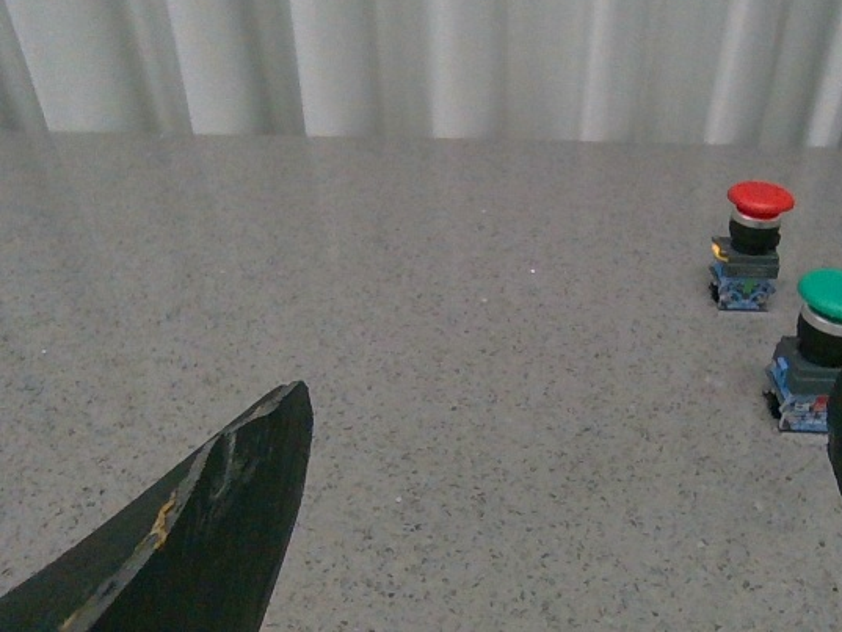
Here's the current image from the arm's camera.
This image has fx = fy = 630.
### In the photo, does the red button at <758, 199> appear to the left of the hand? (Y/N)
N

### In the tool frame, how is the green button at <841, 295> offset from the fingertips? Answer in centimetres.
14 cm right; 8 cm down; 16 cm forward

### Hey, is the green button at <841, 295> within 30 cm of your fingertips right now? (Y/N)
Y

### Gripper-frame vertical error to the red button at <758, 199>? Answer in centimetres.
8 cm down

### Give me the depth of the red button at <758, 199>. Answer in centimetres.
approximately 36 cm

